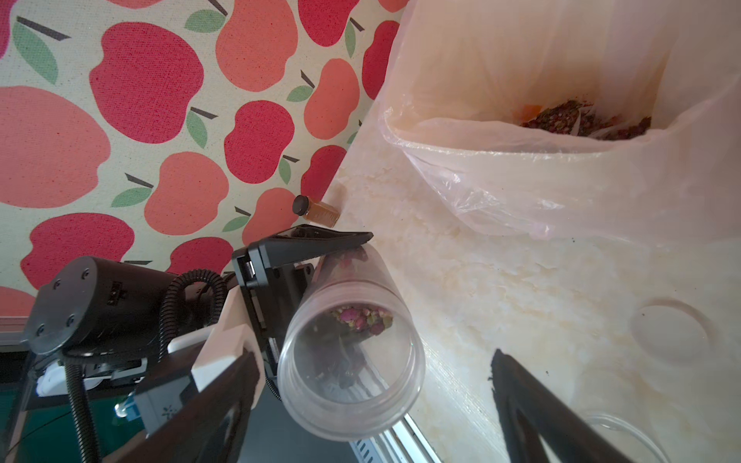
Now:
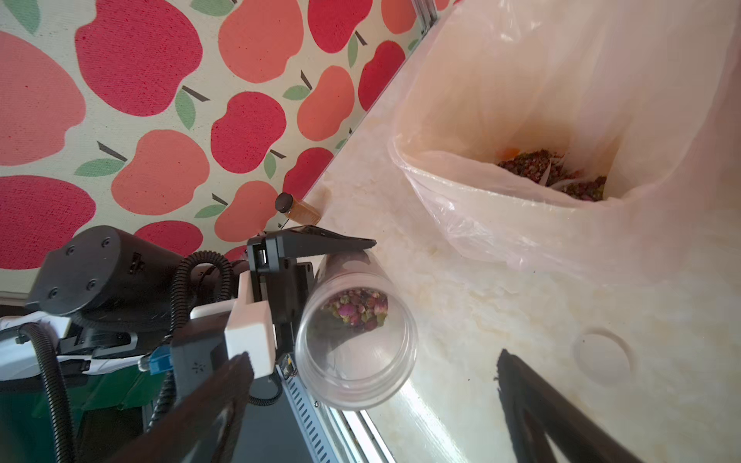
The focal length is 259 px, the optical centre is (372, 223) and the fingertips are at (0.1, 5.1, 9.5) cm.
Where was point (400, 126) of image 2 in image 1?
[389, 99]
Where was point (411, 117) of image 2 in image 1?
[401, 87]
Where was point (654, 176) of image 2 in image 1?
[712, 91]
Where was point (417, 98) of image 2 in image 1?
[405, 65]
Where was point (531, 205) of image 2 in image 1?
[545, 158]
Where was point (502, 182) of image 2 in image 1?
[508, 138]
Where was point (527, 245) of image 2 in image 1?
[550, 209]
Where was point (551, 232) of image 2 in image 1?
[577, 187]
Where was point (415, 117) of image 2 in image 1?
[405, 86]
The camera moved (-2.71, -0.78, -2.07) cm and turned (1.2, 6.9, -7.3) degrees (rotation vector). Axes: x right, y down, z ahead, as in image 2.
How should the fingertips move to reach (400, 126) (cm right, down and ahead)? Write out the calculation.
Match in image 1: (389, 99)
Lens distortion: small
Without the rotation = (389, 99) rotated by (-1.2, -6.9, 7.3) degrees = (373, 107)
Shift in x = 373 - 400 = -27 px
Pixels from centre = 373 - 372 = 1 px
Depth = (focal length × move right - pixels from centre × move ahead) / shift = (259 × (-2.71) - 1 × (-2.07)) / (-27) = (-701.89 - (-2.07)) / (-27) = -699.82 / (-27) = 25.9 cm
Right of the camera ≈ 2.8 cm
Down from the camera ≈ -9.1 cm
Offset = (right, down, depth) - fingertips = (2.8, -9.1, 25.9) - (0.1, 5.1, 9.5) = (2.7, -14.2, 16.4) cm
Is that point where the fingertips would close? no
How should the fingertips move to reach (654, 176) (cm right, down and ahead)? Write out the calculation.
Match in image 1: (712, 91)
Lens distortion: small, but non-square pixels can throw off triangulation
Depth ≈ 16.5 cm
Right of the camera ≈ 18.0 cm
Down from the camera ≈ -2.8 cm
Offset = (right, down, depth) - fingertips = (18.0, -2.8, 16.5) - (0.1, 5.1, 9.5) = (17.9, -7.9, 7.0) cm
Is that point where the fingertips would close? no
